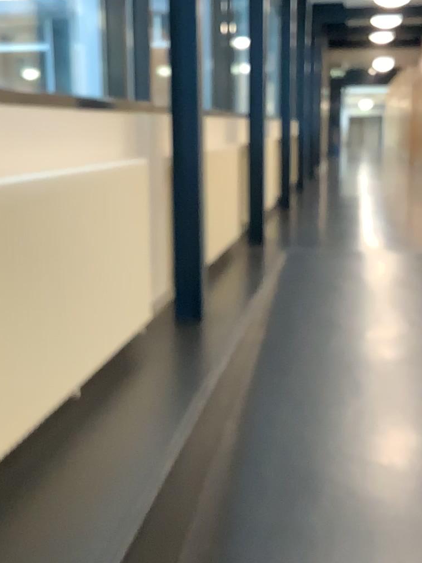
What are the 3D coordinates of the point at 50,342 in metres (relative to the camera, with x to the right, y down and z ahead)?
(-0.51, 0.19, 2.87)

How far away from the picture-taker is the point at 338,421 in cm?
389

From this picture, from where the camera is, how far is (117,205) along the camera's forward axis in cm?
376

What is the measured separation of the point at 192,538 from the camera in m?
2.98

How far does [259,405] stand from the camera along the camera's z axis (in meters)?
4.11

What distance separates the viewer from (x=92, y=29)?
4.28 meters

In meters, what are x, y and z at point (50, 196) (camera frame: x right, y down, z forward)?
(-0.51, -0.27, 2.86)

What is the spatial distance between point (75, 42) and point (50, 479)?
7.72 ft

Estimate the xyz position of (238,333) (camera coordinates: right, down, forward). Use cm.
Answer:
(13, 26, 446)

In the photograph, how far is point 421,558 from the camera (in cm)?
282

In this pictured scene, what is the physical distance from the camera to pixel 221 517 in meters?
3.11

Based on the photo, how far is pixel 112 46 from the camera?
4.41m

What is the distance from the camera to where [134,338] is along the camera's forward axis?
4.24 meters
